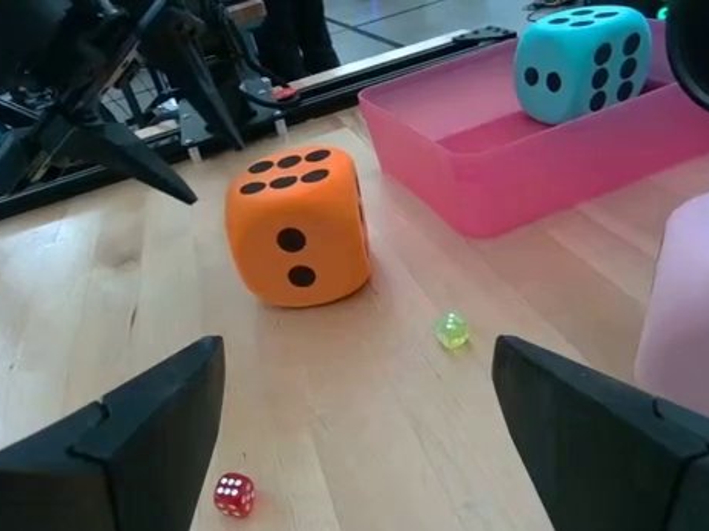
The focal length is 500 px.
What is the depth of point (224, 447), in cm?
25.2
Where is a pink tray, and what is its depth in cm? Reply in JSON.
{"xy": [496, 168], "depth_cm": 31.1}
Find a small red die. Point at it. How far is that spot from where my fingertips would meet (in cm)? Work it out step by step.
Where the fingertips would meet: pixel (367, 357), depth ≈ 10.9 cm
Small red die: pixel (234, 485), depth ≈ 21.8 cm
Ahead = object depth - fingertip depth = 21.8 - 10.9 = 10.9 cm
Right of the fingertips ≈ -4.8 cm
Down from the fingertips ≈ 7.5 cm
Total distance = √(ahead² + right² + down²) = √(10.9² + (-4.8)² + 7.5²) = 14.1 cm
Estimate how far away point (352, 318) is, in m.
0.31
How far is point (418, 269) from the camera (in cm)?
33.1
